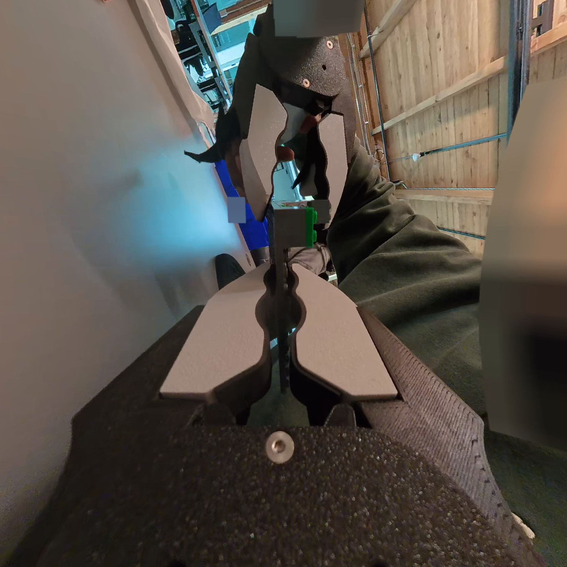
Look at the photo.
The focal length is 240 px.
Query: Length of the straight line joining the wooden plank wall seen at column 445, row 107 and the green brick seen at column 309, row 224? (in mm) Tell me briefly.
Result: Looks like 4443 mm.
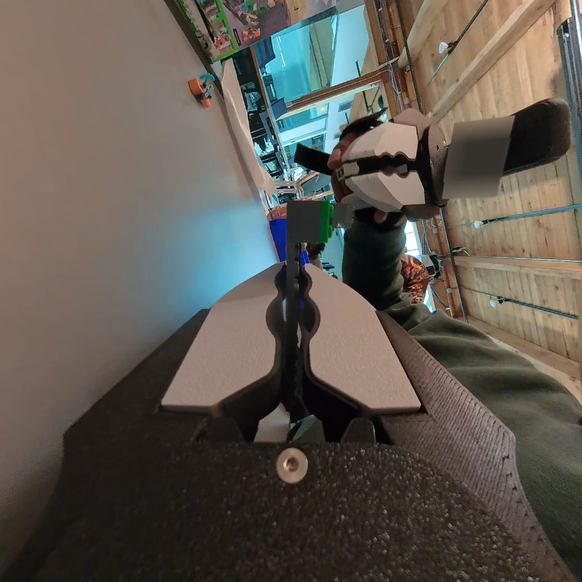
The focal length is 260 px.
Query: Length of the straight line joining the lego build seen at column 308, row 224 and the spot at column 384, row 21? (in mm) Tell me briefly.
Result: Looks like 6667 mm.
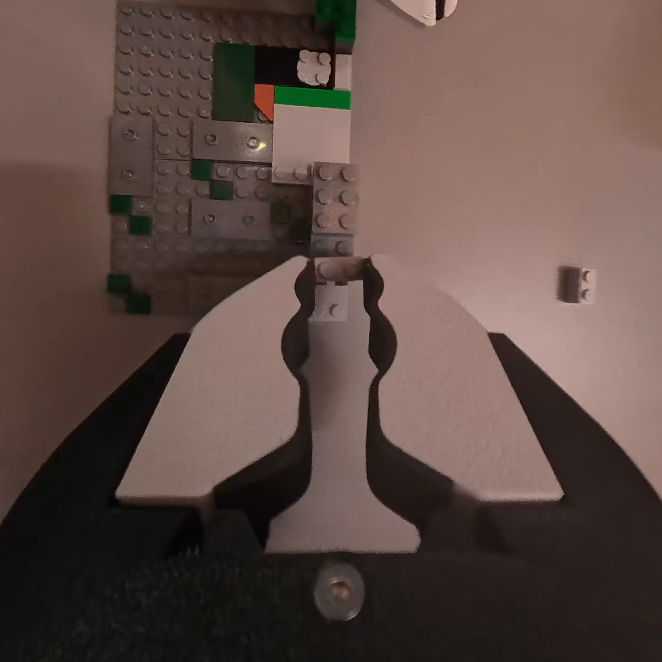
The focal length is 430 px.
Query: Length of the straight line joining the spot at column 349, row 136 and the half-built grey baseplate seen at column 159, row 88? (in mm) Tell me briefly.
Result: Looks like 80 mm.
